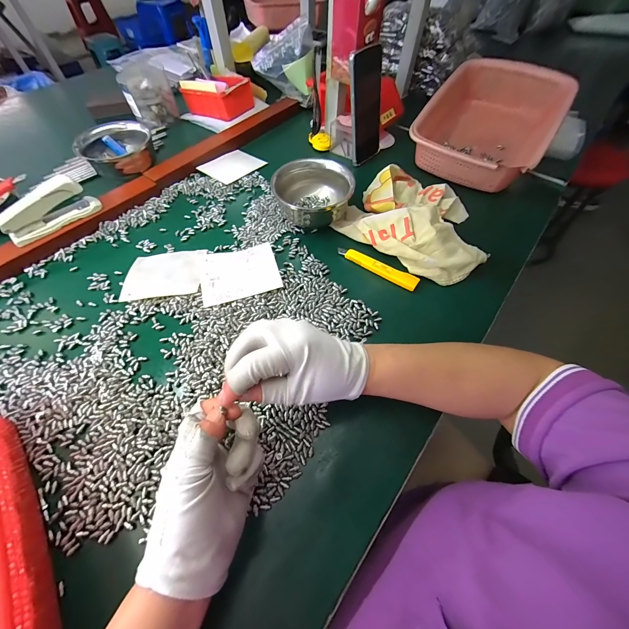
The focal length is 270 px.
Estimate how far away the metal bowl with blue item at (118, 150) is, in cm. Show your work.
Edges: (72, 150), (154, 150)
True size across the line of sight ≈ 15.0 cm
Apparent size = 154 - 72 = 82 px
Distance = focal length * true size / apparent size = 270 * 15.0 / 82 = 49.4 cm
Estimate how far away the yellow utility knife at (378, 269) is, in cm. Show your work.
Edges: (337, 249), (417, 286)
True size across the line of sight ≈ 13.0 cm
Apparent size = sqrt((417 - 337)^2 + (286 - 249)^2) = 88 px
Distance = focal length * true size / apparent size = 270 * 13.0 / 88 = 39.9 cm
